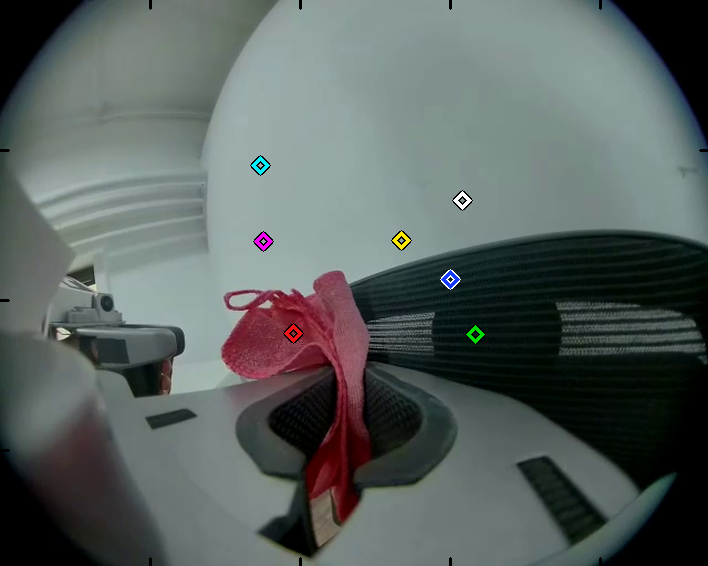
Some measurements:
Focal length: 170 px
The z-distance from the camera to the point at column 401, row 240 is 207 mm.
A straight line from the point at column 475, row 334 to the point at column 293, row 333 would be 109 mm long.
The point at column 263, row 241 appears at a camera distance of 449 mm.
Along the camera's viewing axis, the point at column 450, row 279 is 85 mm out.
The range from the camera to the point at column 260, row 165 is 384 mm.
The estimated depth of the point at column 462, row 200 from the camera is 151 mm.
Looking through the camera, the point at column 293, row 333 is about 106 mm away.
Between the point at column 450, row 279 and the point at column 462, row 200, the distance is 125 mm.
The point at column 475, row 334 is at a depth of 75 mm.
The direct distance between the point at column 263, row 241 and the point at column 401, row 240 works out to 409 mm.
